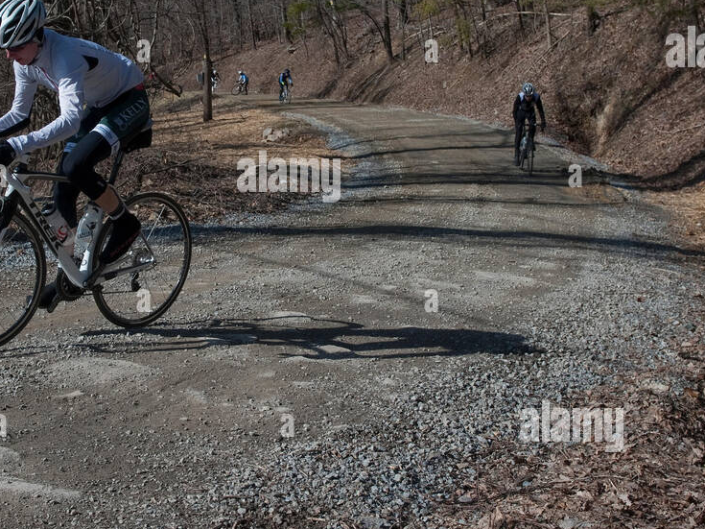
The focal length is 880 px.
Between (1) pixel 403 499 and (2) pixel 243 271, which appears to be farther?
(2) pixel 243 271

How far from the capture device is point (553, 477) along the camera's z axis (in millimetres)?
4550

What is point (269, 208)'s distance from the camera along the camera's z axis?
12670 millimetres

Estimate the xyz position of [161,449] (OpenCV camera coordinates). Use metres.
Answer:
(-0.99, 0.96, 4.54)

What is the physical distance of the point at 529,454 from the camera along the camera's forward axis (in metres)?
4.84

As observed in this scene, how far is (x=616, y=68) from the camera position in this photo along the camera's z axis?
1111 inches

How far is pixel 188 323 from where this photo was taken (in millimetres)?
6729

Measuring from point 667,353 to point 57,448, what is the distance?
454 cm

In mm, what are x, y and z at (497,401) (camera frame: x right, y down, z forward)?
(894, 849, 5574)

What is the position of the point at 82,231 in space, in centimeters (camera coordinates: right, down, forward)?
(-187, -22, 596)

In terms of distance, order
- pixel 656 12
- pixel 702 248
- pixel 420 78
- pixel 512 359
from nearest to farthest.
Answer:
1. pixel 512 359
2. pixel 702 248
3. pixel 656 12
4. pixel 420 78

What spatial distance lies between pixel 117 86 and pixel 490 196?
10280 millimetres

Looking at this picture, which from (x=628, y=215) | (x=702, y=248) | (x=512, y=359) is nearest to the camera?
(x=512, y=359)

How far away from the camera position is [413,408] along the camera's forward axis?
533cm

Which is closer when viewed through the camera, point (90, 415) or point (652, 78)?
point (90, 415)

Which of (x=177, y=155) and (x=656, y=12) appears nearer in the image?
(x=177, y=155)

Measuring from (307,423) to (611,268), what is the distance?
604 centimetres

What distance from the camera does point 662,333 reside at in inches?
290

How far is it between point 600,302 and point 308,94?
1943 inches

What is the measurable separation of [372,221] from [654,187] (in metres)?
8.81

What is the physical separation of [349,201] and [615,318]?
6930 mm

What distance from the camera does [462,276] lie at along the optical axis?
29.6 ft

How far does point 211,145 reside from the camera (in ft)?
71.0
